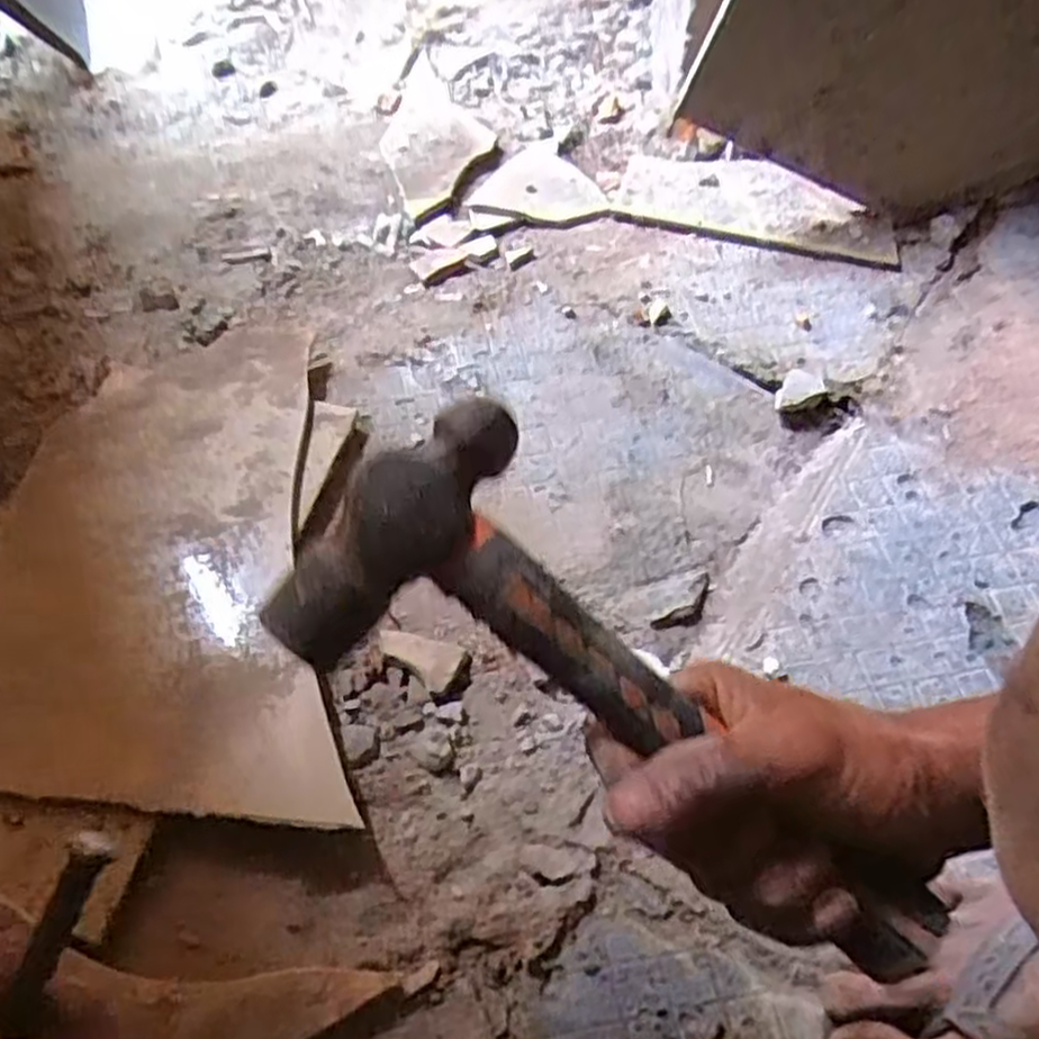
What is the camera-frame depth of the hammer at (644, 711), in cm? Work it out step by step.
Edges: (297, 559), (948, 915)
True size across the view ≈ 26.4 cm
Size in pixels = √((948 − 297)² + (915 − 559)²) = 742 px
Focal length ≈ 880 px
Depth = focal length × true size / size in pixels = 880 × 26.4 / 742 = 31.3 cm
